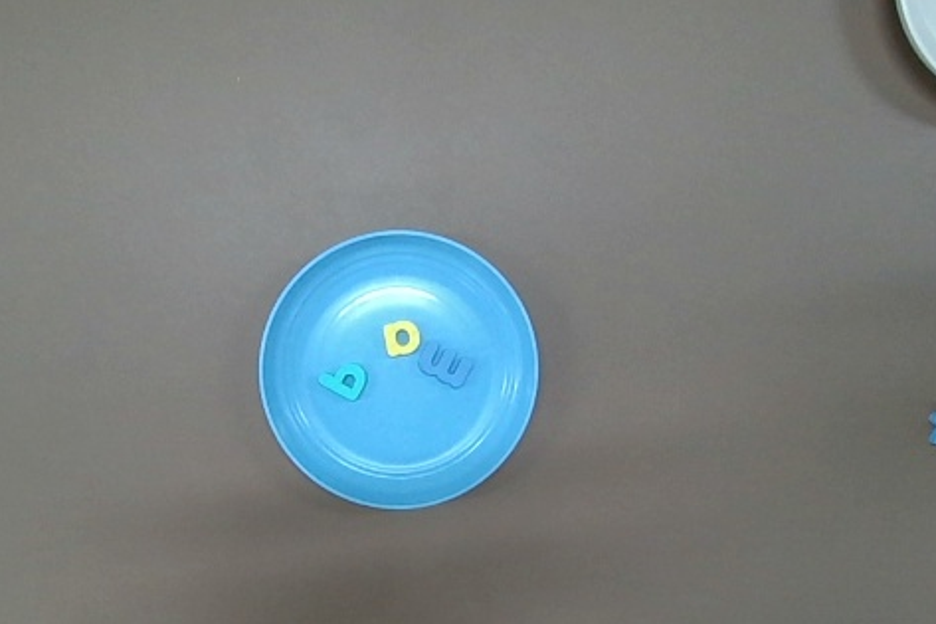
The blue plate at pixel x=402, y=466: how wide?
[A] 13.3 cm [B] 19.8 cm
B

